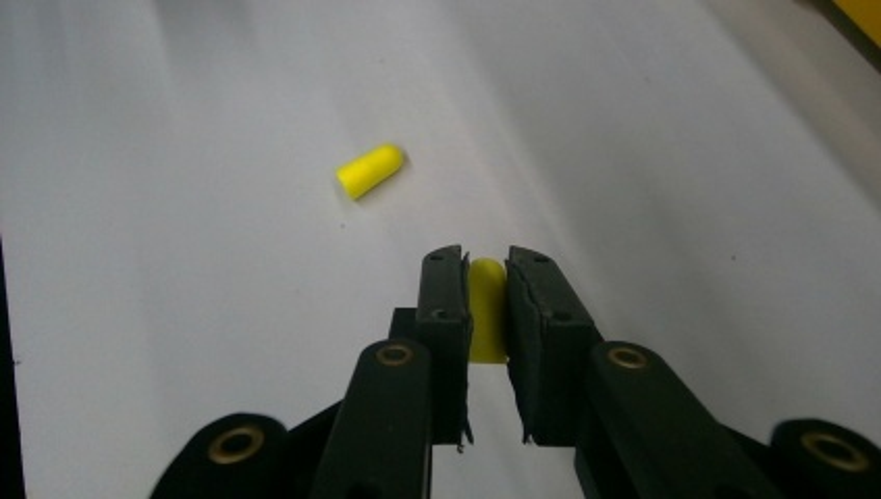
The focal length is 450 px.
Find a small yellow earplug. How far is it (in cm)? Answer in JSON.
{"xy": [370, 167], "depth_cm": 16.2}
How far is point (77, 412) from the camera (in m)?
0.158
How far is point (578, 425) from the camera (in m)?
0.071
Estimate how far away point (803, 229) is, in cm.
14.4
